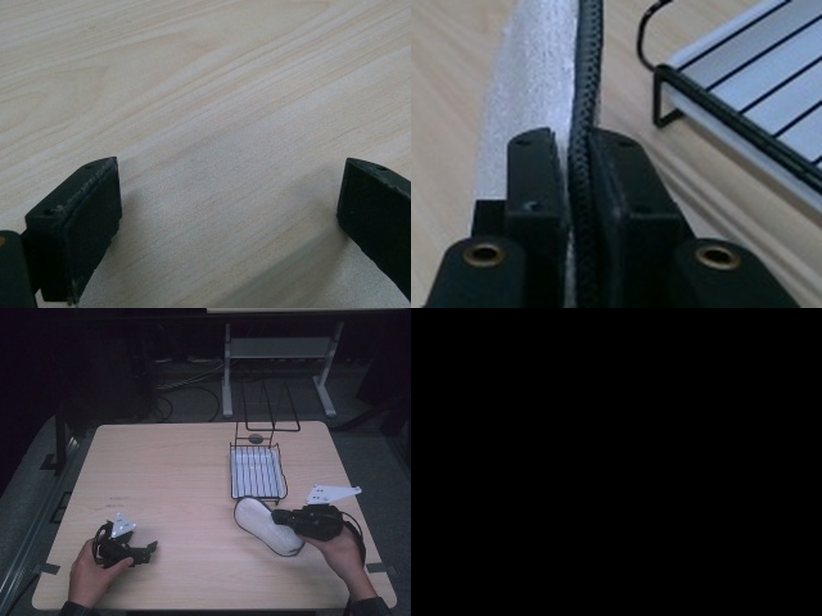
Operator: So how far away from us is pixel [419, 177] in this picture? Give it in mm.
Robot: 246 mm
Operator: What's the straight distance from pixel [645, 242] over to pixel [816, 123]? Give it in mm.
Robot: 209 mm
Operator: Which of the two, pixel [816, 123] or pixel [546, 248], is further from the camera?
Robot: Pixel [816, 123]
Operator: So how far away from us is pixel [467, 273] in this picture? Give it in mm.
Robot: 64 mm
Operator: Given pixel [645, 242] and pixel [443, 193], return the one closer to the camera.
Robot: Pixel [645, 242]
